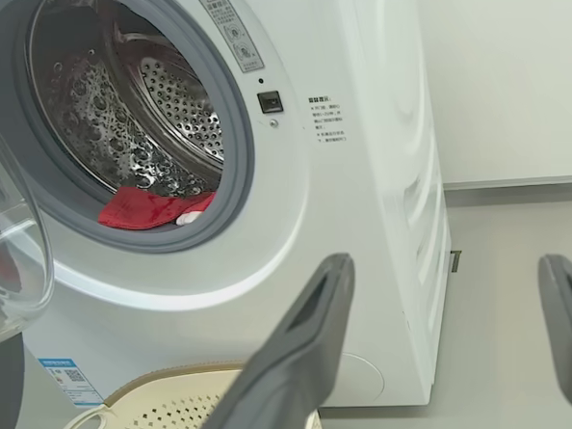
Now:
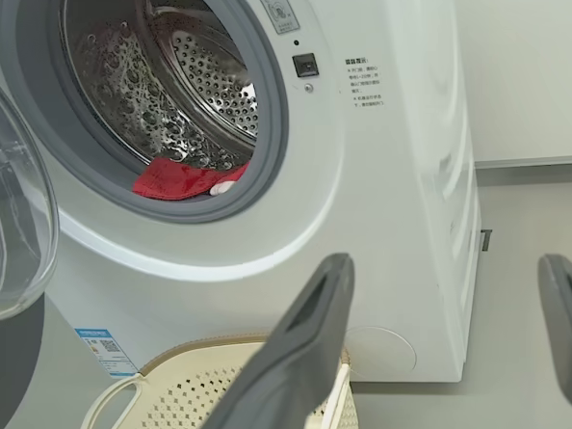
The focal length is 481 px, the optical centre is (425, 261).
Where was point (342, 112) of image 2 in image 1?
[306, 146]
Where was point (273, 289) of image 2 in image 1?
[241, 317]
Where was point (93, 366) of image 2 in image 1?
[57, 397]
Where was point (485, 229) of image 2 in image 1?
[455, 250]
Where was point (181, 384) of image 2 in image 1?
[147, 413]
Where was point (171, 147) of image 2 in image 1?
[139, 173]
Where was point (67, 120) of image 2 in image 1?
[32, 152]
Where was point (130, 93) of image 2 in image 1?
[97, 120]
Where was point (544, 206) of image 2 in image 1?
[512, 227]
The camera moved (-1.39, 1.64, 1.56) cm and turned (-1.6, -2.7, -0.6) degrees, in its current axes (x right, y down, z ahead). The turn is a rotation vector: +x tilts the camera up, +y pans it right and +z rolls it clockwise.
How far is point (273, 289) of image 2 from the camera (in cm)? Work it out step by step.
In image 1: (241, 317)
Lens distortion: small
With the camera's turn undone = (241, 317) rotated by (1.6, 2.7, 0.6) degrees = (267, 301)
Shift in y = 301 - 289 = 12 px
Pixels from centre = 301 - 261 = 40 px
Depth = (focal length * move down - pixels from centre * move ahead) / shift = (481 * 1.64 - 40 * 1.56) / 12 = (788.84 - 62.4) / 12 = 726.44 / 12 = 60.5 cm
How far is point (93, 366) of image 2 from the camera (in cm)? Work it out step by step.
In image 1: (57, 397)
Lens distortion: small
With the camera's turn undone = (57, 397) rotated by (1.6, 2.7, 0.6) degrees = (93, 375)
Shift in y = 375 - 366 = 9 px, too small to triangulate
Estimated depth: about 86.9 cm
